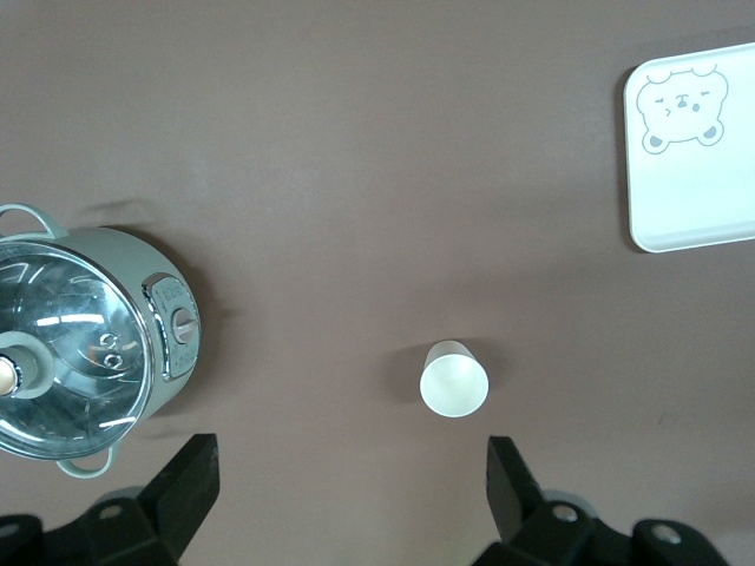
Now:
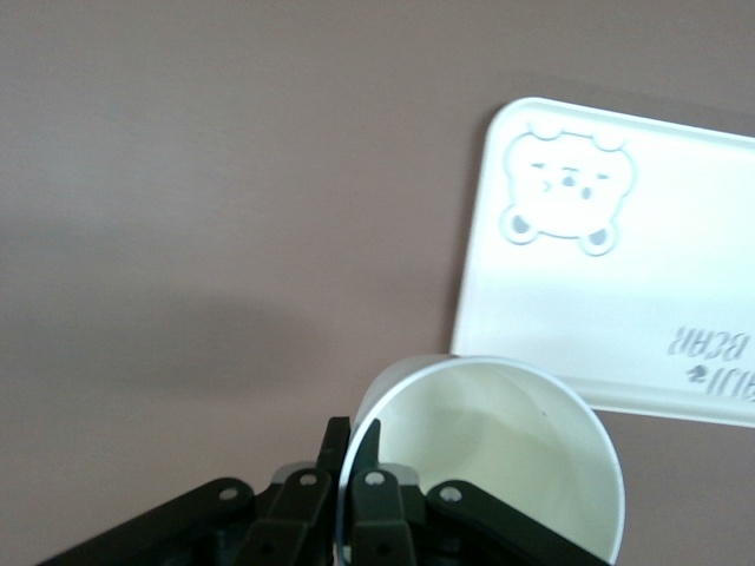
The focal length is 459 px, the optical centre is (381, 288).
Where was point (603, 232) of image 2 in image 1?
[713, 128]
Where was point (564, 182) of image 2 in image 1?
[679, 105]
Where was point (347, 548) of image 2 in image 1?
on the gripper
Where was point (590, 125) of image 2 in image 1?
[689, 63]
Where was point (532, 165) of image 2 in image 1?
[655, 102]
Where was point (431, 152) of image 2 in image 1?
[589, 115]
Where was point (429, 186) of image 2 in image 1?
[593, 136]
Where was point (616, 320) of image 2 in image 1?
[734, 181]
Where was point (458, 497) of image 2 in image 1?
on the gripper
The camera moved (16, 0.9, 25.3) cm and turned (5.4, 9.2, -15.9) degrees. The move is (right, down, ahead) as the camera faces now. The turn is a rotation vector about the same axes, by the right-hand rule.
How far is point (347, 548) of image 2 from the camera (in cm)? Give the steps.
In image 1: it moves with the camera, so can't triangulate
Depth ≈ 11.6 cm
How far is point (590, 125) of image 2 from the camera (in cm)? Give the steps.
In image 1: (689, 63)
Lens distortion: small
Without the rotation = (689, 63) rotated by (-5.4, -9.2, 15.9) degrees = (622, 203)
Disparity in y = 203 − 125 = 78 px
Pixels from centre = 203 − 288 = -85 px
Depth = (focal length × move down − pixels from centre × move ahead) ÷ disparity = (459 × 0.9 − (-85) × 25.3) ÷ 78 = (413.1 − (-2150.5)) ÷ 78 = 2563.6 ÷ 78 = 32.9 cm
